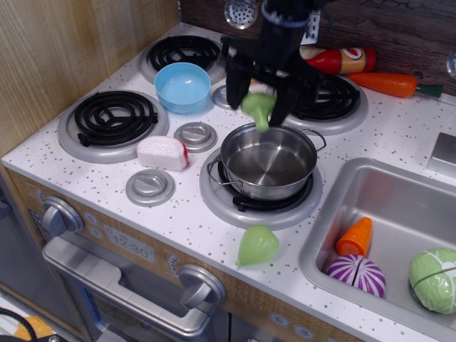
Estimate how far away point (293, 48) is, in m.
0.375
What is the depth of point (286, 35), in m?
0.352
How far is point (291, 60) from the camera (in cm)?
38.6
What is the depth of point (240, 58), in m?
0.394
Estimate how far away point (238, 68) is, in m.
0.393
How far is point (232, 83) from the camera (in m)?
0.405
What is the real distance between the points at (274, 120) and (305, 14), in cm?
10.3
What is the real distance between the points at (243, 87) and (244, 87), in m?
0.002
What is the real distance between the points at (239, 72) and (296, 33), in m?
0.064
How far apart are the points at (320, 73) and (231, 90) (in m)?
0.085
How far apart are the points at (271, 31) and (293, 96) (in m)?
0.061
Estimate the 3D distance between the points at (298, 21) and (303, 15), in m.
0.009
